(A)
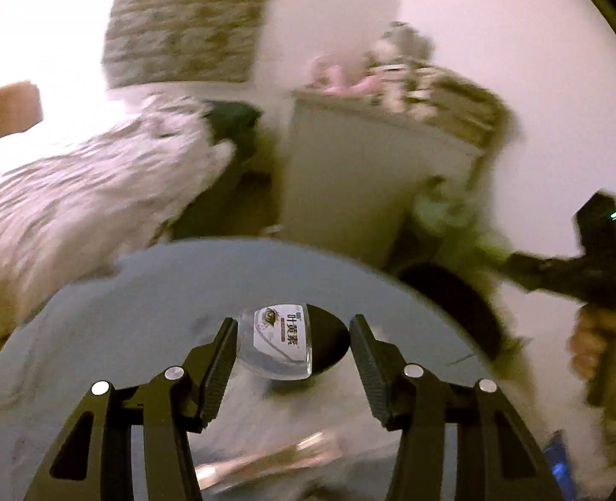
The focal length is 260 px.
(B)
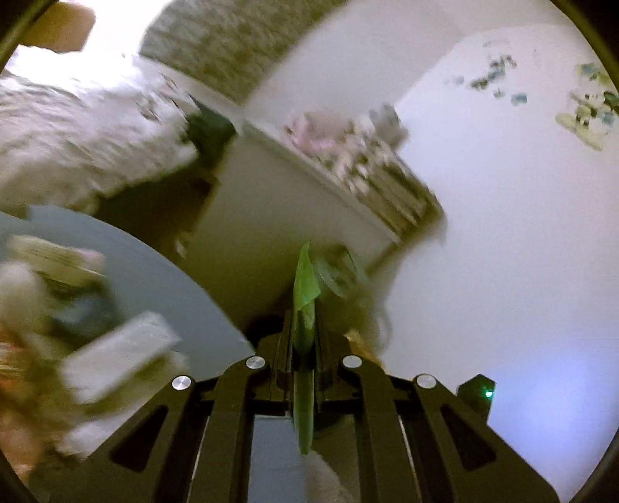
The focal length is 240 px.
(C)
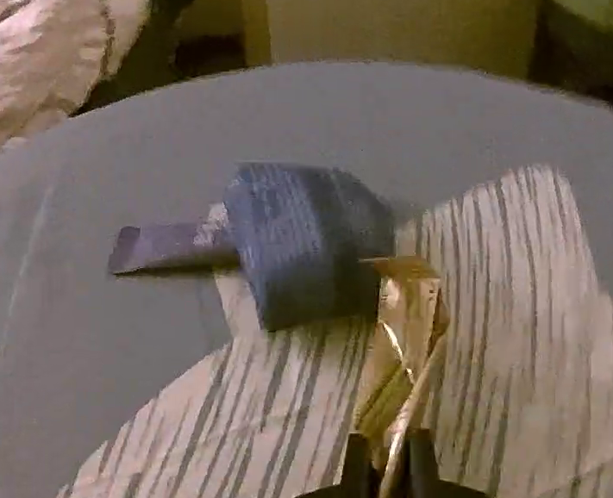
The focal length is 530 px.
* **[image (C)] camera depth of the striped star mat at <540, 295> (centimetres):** 17.0
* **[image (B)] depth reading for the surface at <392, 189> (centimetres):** 66.1
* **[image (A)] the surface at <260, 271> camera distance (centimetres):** 31.0
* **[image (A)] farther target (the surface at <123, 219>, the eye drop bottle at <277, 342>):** surface at <123, 219>
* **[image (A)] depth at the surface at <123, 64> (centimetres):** 117.8
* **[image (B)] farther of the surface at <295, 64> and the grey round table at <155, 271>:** surface at <295, 64>
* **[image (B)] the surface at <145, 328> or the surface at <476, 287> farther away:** surface at <476, 287>
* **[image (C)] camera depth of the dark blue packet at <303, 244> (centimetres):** 16.0
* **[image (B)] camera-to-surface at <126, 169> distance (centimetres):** 54.8
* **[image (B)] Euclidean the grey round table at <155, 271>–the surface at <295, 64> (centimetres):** 174.9
